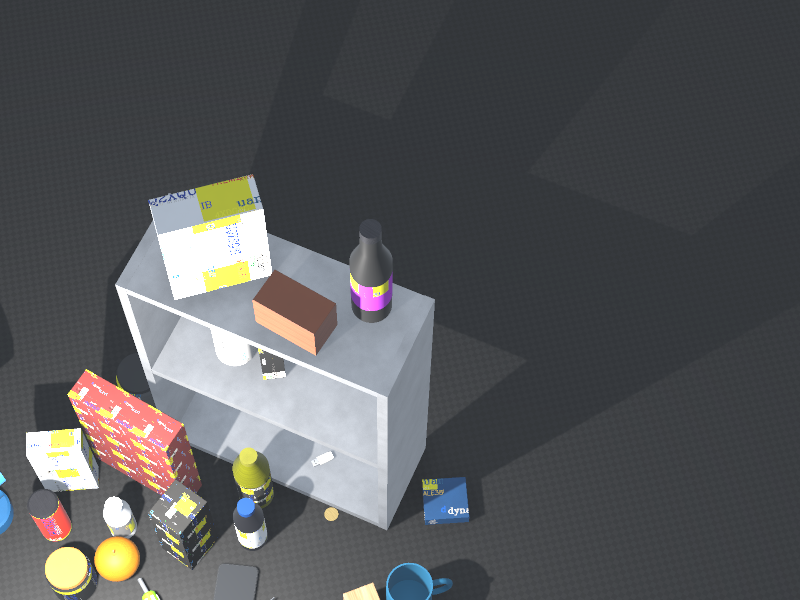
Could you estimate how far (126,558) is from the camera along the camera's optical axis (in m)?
2.753

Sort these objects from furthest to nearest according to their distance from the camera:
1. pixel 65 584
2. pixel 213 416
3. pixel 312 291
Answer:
pixel 213 416 > pixel 65 584 > pixel 312 291

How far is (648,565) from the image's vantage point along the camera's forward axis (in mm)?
2823

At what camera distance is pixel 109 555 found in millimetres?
2750

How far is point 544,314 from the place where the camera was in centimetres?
303.6

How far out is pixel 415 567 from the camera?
2733 millimetres

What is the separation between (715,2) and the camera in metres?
3.357

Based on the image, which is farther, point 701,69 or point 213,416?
point 701,69

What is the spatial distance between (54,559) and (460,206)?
1.023m

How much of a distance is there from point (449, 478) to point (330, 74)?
90.3cm

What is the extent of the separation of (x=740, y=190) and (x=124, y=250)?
120.0cm

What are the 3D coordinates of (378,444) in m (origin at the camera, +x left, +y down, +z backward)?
(0.033, 0.222, -2.487)

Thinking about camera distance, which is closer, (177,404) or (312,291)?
(312,291)

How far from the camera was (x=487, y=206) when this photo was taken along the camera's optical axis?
313.8 cm

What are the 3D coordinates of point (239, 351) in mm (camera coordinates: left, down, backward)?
(258, 83, -2592)

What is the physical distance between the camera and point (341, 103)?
3.239 m

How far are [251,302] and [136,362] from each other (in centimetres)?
57.7

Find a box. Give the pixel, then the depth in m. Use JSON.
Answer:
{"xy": [295, 312], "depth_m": 2.280}
